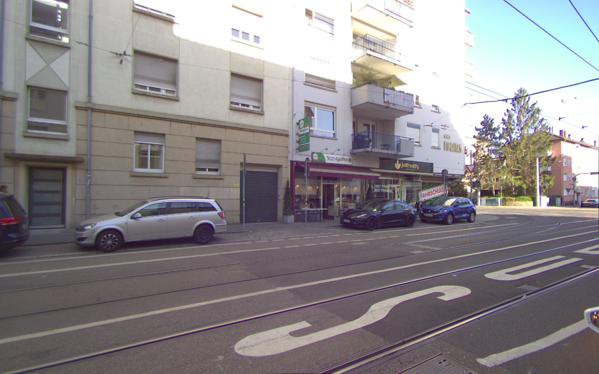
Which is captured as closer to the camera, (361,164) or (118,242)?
(118,242)

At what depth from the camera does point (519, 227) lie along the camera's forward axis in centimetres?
1415

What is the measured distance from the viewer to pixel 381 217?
1501 cm

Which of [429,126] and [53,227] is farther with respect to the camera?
[429,126]

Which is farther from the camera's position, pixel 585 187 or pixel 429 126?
pixel 585 187

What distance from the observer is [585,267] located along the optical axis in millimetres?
6389

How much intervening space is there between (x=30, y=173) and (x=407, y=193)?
2352cm

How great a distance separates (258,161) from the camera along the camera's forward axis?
15706mm

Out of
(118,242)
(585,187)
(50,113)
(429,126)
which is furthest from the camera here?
(585,187)

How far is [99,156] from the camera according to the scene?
1191cm

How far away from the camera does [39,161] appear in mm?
10934

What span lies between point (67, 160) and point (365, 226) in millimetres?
12517

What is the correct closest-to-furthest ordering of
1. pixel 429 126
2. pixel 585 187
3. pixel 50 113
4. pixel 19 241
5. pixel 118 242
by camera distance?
1. pixel 19 241
2. pixel 118 242
3. pixel 50 113
4. pixel 429 126
5. pixel 585 187

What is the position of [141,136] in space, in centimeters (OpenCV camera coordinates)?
(-674, -213, 1290)

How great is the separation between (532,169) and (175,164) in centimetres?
6282

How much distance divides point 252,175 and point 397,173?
1244 centimetres

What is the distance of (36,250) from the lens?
847 cm

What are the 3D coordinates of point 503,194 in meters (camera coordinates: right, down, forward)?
(36.01, 0.86, 54.81)

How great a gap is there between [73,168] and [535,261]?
1468cm

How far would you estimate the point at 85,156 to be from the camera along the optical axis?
11672mm

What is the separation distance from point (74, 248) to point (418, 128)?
2180cm

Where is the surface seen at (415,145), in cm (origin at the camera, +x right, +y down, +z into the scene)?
(846, -310, 2280)

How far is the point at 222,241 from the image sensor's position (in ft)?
34.2
